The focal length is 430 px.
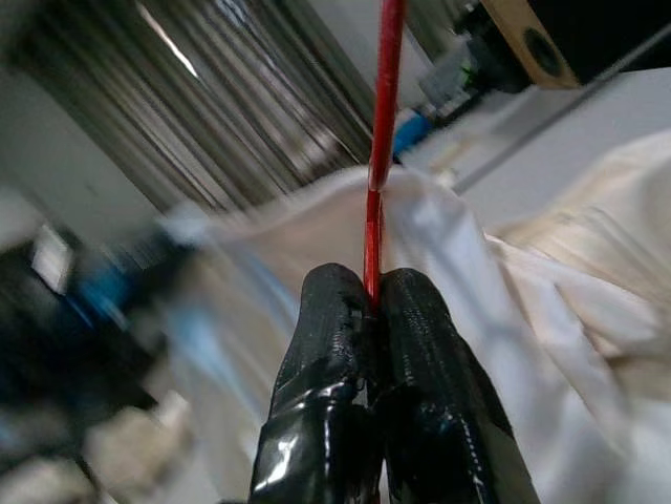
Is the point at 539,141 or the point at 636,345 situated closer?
the point at 636,345

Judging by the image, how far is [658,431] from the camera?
0.194m

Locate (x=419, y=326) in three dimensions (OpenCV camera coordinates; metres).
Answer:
(0.014, 0.013, 0.070)

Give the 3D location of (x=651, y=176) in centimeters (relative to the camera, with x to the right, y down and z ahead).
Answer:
(17.4, -3.9, 22.9)

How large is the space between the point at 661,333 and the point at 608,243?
5.4 cm

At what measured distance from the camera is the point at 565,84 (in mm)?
810

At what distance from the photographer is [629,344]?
22.2 centimetres

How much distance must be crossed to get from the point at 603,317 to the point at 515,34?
824 mm

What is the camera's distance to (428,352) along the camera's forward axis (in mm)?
65

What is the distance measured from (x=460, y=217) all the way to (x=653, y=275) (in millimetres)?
104

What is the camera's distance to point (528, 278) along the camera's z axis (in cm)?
26.1

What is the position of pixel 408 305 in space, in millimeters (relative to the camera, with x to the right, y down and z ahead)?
(13, 10, 75)

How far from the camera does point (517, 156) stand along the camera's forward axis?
715 millimetres

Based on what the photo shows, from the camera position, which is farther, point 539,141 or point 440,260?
point 539,141

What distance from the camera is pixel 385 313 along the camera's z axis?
0.078 m

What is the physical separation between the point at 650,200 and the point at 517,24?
0.756 m

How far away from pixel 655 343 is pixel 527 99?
0.844 metres

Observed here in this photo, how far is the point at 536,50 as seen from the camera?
836mm

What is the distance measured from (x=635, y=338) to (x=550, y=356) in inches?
1.69

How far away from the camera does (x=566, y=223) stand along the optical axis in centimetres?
27.7
